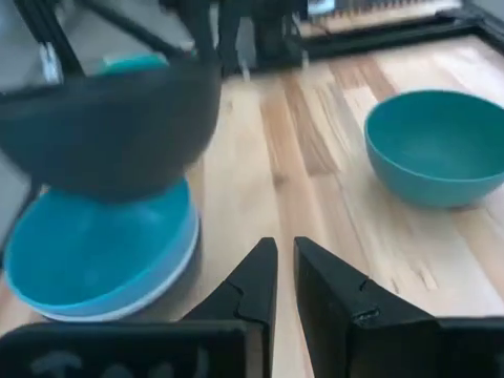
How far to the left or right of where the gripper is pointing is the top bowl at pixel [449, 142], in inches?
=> right: 8.7
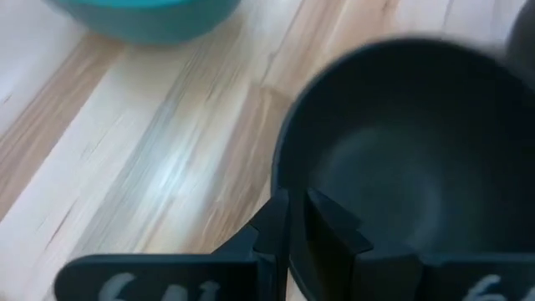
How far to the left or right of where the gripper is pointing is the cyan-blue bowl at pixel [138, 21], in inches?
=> left: 2.9
